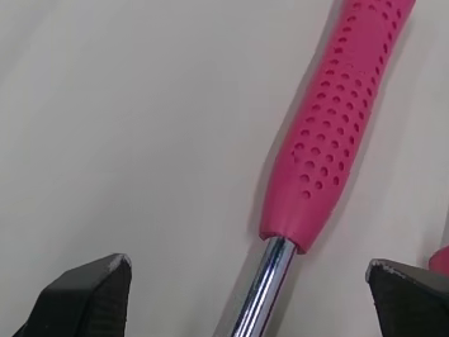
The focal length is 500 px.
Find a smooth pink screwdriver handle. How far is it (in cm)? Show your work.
Position in the image: (321, 145)
Edges: (304, 96), (366, 121)
Size in pixels = √((366 - 304)² + (121 - 96)²) = 67 px
Real size ≈ 2.0 cm
Depth = focal length · real size / size in pixels = 500 · 2.0 / 67 = 14.9 cm
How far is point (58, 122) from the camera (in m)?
0.14
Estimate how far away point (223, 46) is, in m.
0.16
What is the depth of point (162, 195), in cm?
14.3
